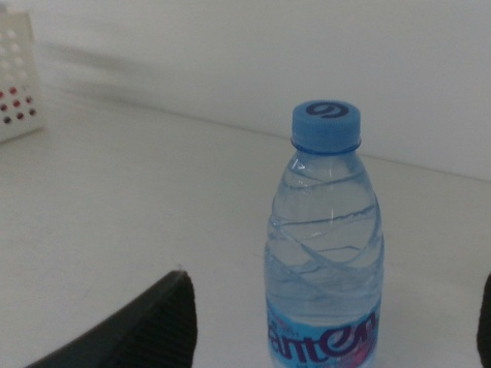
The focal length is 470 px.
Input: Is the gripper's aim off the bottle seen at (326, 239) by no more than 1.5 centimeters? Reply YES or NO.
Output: NO
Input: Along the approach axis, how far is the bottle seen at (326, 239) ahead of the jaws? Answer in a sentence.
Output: Depth-wise, along the approach, the bottle seen at (326, 239) lies in front of the fingers by 9.7 centimeters.
